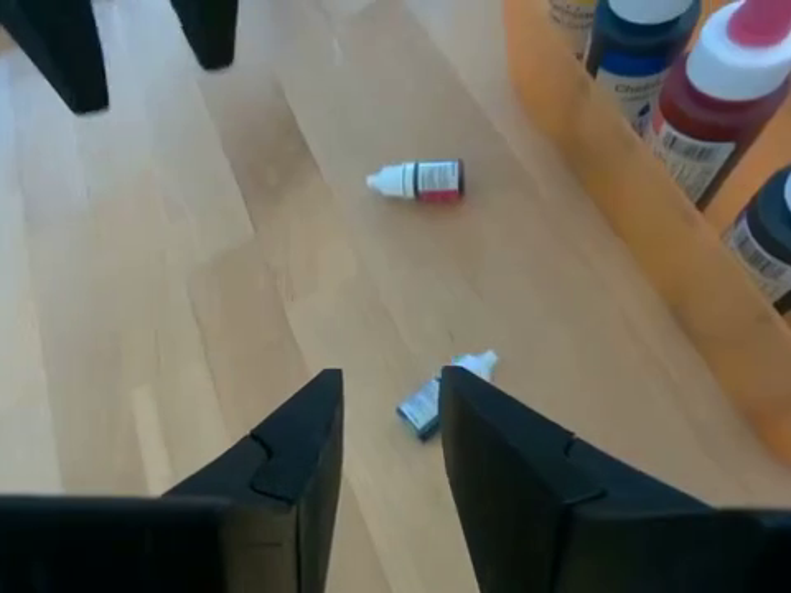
Based on the hand-eye camera, up or down to aim at the small white-capped bottle at (419, 180)?
Answer:
Up.
Estimate the left/right move needed to align the gripper with the small white-capped bottle at (419, 180).
Answer:
34 millimetres right.
How far must the jaws travel forward to reach the level of the small white-capped bottle at (419, 180)?
Answer:
~173 millimetres.
